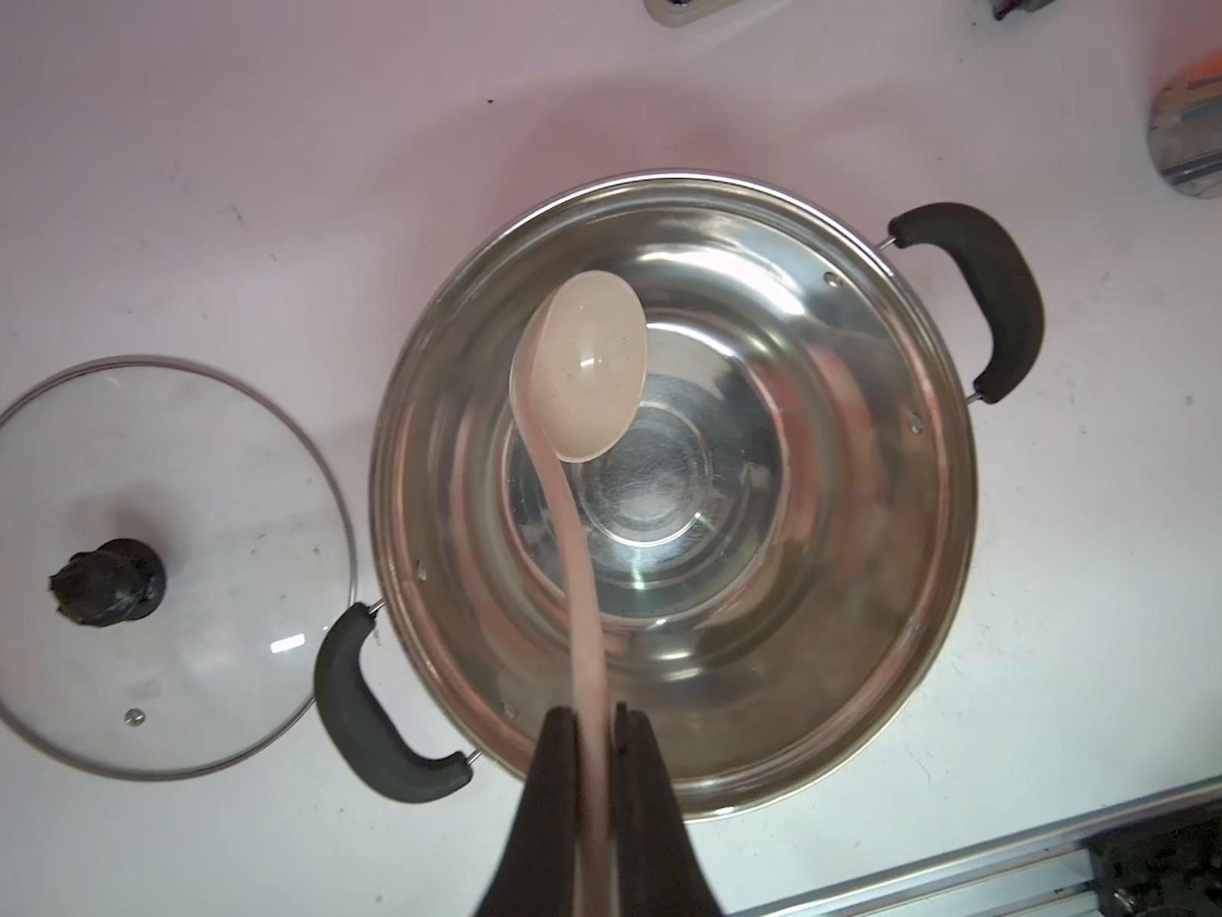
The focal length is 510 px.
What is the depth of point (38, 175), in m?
0.310
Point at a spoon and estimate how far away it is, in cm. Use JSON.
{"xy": [601, 380], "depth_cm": 27.4}
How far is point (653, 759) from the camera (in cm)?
8.0
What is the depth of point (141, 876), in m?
0.338
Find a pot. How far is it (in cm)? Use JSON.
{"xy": [779, 501], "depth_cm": 34.0}
